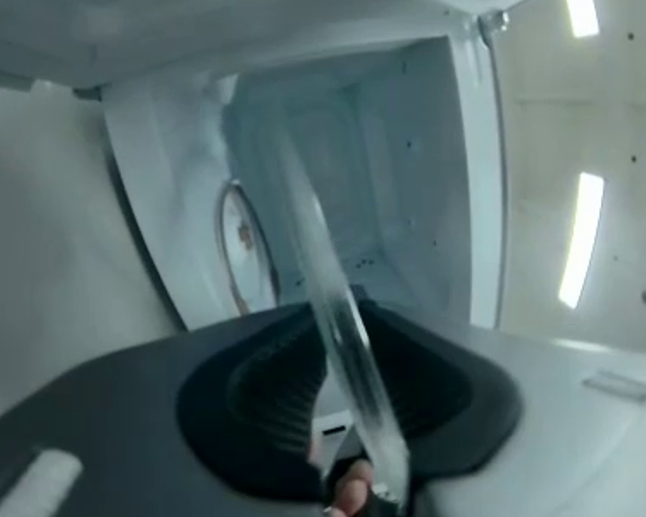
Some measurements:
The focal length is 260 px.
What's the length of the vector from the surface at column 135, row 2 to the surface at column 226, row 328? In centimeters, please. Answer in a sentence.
The vector from the surface at column 135, row 2 to the surface at column 226, row 328 has a length of 12.0 cm.
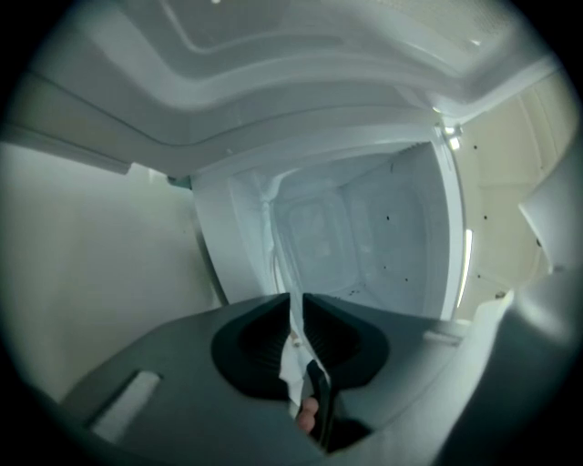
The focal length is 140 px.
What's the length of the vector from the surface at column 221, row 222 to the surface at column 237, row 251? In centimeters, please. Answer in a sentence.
The vector from the surface at column 221, row 222 to the surface at column 237, row 251 has a length of 2.2 cm.
